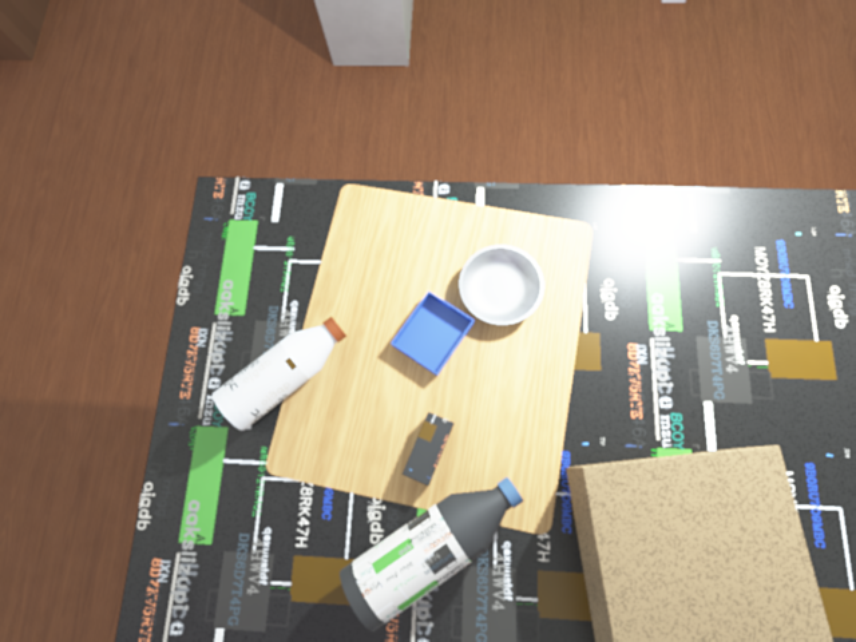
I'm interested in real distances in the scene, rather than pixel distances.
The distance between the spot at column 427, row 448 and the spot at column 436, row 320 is 154 millimeters.
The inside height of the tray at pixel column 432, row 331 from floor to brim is 14 millimeters.
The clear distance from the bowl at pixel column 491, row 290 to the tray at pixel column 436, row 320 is 5 millimeters.
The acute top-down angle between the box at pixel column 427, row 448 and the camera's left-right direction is 67°.
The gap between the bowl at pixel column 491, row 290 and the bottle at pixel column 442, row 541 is 171 millimeters.
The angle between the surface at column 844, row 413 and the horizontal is 0°.
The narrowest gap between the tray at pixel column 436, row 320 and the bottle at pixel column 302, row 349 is 51 millimeters.
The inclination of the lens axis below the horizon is 74°.
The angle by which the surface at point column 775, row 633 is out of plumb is 90°.
